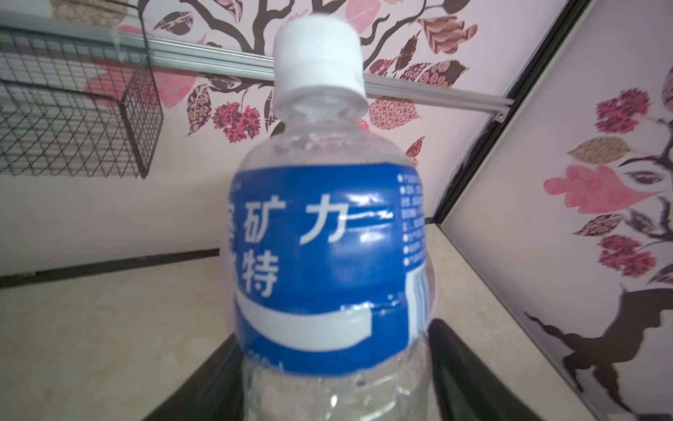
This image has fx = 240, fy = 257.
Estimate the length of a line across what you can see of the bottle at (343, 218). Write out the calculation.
Actual size ≈ 6.2 cm
Edges: (230, 224), (422, 214)
Apparent size = √((422 - 230)² + (224 - 214)²) = 192 px
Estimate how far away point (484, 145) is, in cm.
75.4
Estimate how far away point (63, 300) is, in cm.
43.0
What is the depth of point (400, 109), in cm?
57.5
